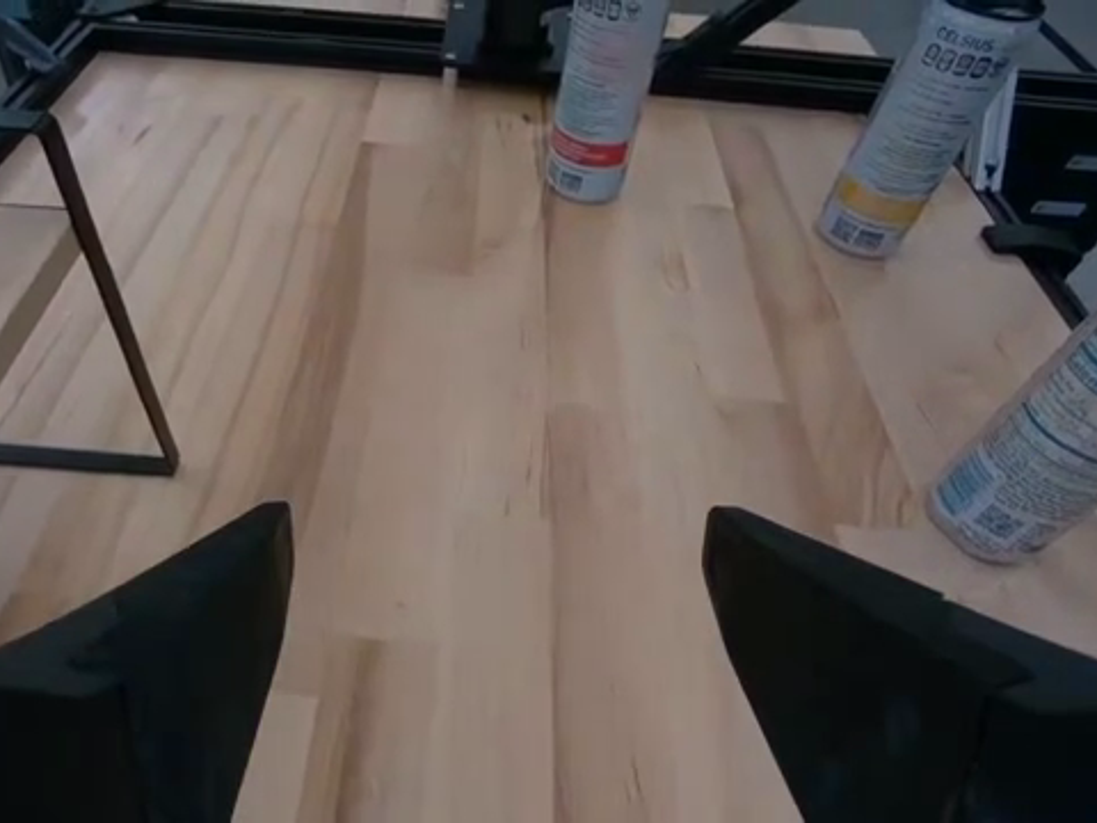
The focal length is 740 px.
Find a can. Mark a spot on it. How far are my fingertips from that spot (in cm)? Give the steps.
Where the fingertips would meet: pixel (519, 548), depth ~ 11.0 cm
Can: pixel (945, 81), depth ~ 41.1 cm
Ahead = object depth - fingertip depth = 41.1 - 11.0 = 30.1 cm
Right of the fingertips ~ 26.7 cm
Down from the fingertips ~ -20.9 cm
Distance = sqrt(ahead**2 + right**2 + down**2) = sqrt(30.1**2 + 26.7**2 + (-20.9)**2) = 45.3 cm
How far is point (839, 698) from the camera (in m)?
0.08
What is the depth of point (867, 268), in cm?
49.7
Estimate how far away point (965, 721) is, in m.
0.06
